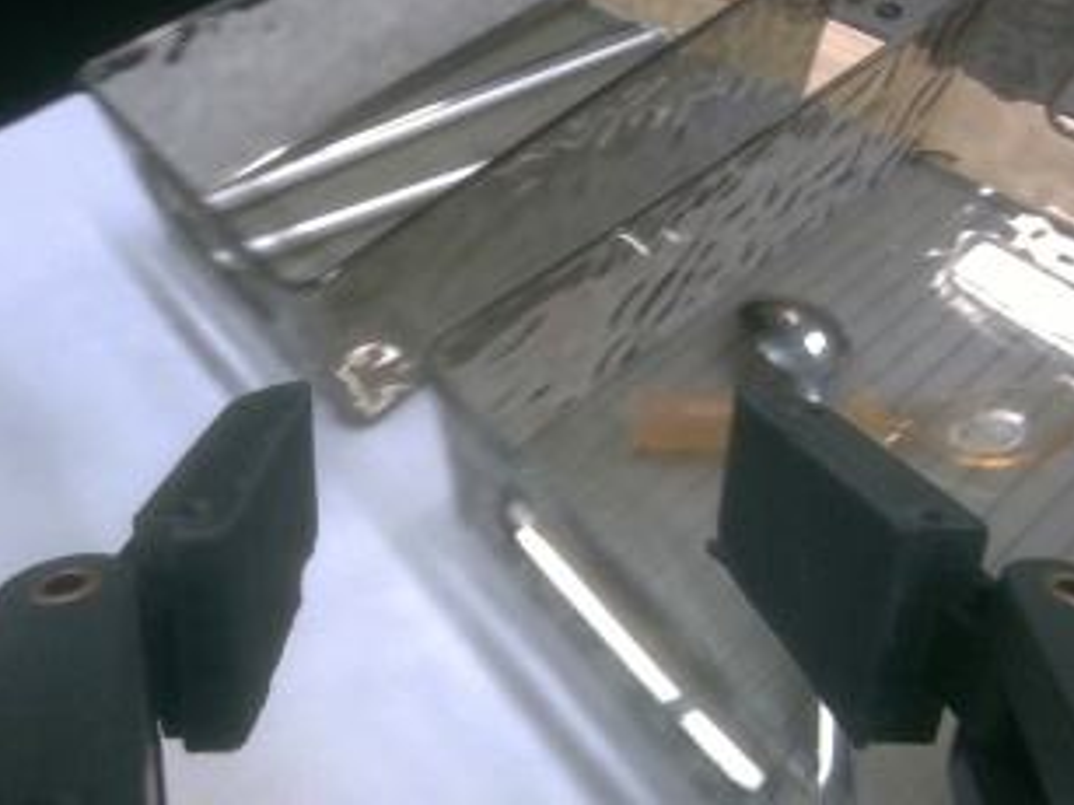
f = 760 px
### Across, is the spoon at <799, 337> bigger than 8 centimeters? True or false?
False.

### How far is the spoon at <799, 337> from where the picture was taken, in cm?
The camera depth at the spoon at <799, 337> is 26.4 centimeters.

